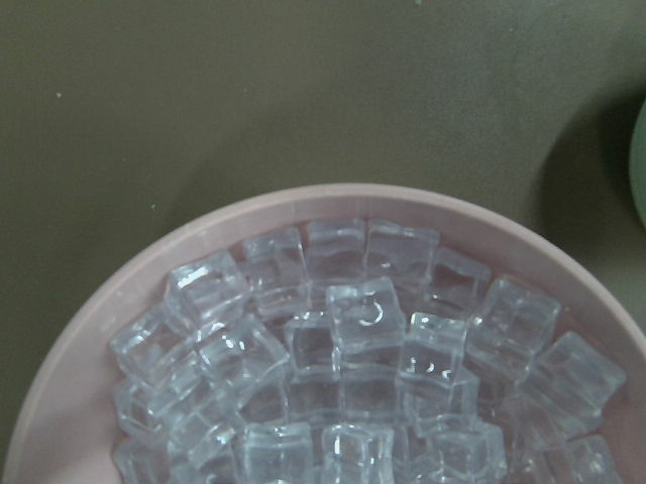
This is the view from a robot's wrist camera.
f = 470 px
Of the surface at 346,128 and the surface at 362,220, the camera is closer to the surface at 362,220.
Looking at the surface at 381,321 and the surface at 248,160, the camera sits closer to the surface at 381,321.
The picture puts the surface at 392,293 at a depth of 16.9 centimetres.
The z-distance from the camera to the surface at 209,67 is 22.6 centimetres.
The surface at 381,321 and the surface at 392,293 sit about 1.1 centimetres from each other.
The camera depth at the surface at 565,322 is 15.3 centimetres.
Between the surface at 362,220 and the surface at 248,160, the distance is 9.5 centimetres.
